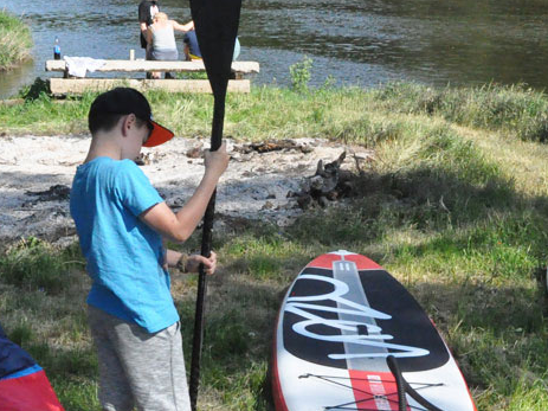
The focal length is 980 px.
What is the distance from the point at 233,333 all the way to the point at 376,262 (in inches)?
60.6

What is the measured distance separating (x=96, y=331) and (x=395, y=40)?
811 inches

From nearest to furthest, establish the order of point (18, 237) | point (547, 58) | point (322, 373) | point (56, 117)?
1. point (322, 373)
2. point (18, 237)
3. point (56, 117)
4. point (547, 58)

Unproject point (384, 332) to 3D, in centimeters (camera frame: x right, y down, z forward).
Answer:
(55, 63, 480)

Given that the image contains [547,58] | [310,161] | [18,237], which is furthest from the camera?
[547,58]

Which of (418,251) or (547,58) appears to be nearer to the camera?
(418,251)

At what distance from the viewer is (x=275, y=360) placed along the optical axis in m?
4.50

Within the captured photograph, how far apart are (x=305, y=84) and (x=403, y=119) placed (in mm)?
3943

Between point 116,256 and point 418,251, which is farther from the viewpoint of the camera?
point 418,251

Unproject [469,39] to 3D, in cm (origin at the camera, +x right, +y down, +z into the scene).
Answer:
(463, -389, 2338)

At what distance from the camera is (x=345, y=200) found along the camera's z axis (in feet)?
25.6

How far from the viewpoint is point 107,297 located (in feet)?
10.6

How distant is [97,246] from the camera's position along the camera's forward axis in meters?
3.19

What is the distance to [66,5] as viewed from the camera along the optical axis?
110 feet

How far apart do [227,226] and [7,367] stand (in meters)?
3.20

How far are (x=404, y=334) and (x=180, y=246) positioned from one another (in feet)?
8.53

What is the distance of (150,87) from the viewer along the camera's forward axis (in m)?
12.4

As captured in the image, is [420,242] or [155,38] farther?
[155,38]

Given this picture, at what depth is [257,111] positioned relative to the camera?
11.4 m

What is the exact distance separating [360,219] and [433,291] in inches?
59.6

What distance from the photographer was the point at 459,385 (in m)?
4.24

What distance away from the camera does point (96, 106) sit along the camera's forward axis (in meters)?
3.16

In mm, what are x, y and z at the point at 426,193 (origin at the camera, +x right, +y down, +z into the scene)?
(1217, -93, 7781)
